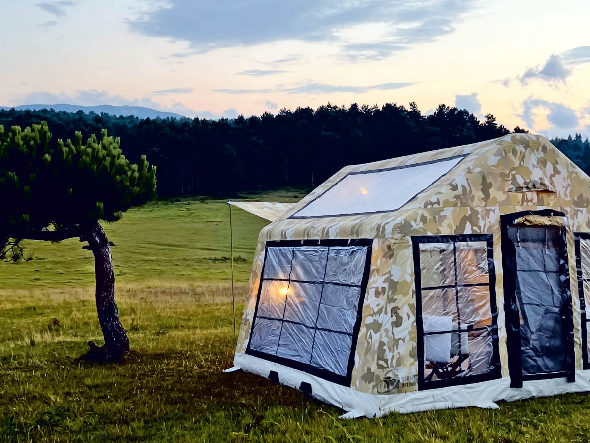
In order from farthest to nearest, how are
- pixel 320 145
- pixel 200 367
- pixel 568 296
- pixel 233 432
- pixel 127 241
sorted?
pixel 320 145 > pixel 127 241 > pixel 200 367 > pixel 568 296 > pixel 233 432

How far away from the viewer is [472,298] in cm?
700

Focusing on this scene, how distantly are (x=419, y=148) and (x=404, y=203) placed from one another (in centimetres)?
3224

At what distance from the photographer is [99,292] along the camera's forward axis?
11.2 metres

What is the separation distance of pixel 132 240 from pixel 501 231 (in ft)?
96.2

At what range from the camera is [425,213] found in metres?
6.82

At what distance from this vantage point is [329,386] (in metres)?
7.01

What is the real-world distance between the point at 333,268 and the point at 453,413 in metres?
2.04

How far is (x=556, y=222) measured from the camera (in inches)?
291

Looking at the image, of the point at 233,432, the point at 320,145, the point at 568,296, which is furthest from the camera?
the point at 320,145

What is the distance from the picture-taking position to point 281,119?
142ft

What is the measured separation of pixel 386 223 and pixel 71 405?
4125mm

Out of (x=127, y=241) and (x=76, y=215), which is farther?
(x=127, y=241)

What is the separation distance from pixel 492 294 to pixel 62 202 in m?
6.87

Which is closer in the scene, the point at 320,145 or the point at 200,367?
the point at 200,367

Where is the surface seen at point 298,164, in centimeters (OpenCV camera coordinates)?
(26, -360, 4183)

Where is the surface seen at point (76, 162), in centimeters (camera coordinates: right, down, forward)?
(-350, -95, 1070)

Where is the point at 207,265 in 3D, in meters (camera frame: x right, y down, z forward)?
(-3.86, 1.94, 29.23)

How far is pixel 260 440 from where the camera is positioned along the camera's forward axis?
19.6 feet

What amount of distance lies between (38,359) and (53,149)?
11.1ft

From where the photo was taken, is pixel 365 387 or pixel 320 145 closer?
pixel 365 387

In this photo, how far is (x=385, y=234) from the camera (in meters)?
6.75

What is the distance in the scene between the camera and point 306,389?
7.39m
